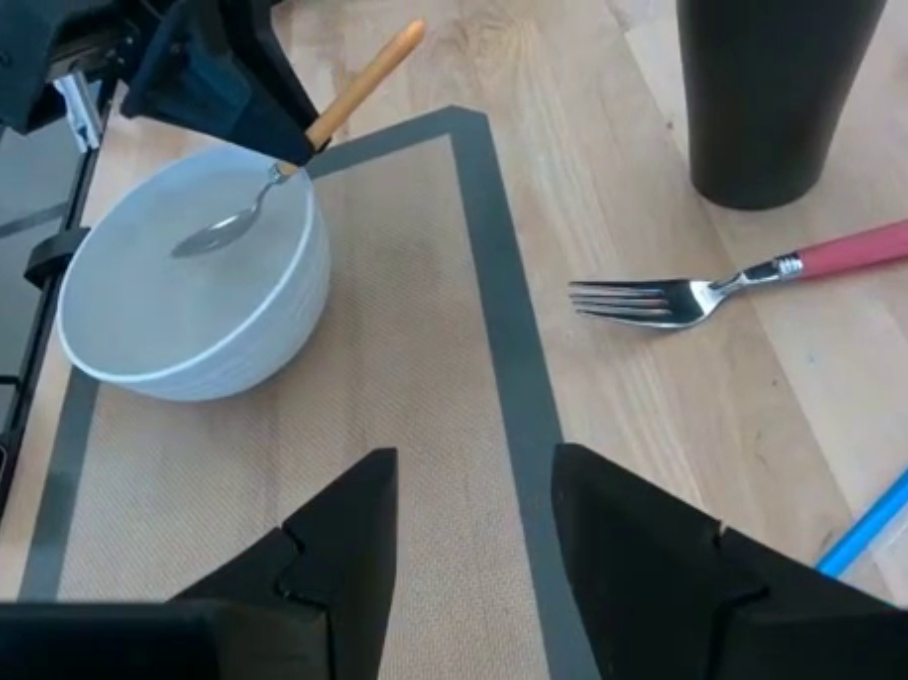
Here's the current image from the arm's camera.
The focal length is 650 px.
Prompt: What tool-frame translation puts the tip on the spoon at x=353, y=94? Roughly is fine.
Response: Left 1 in; up 3 in; forward 8 in

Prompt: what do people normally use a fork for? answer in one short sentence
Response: it's used for picking up and eating food.

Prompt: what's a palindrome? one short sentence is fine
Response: it's a word or phrase that reads the same forwards and backwards.

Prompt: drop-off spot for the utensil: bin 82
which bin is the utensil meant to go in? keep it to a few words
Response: bin 82

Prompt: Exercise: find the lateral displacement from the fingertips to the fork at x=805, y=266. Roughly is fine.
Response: Right 6 in

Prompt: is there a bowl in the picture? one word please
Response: yes

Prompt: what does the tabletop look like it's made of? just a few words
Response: light-coloured wood

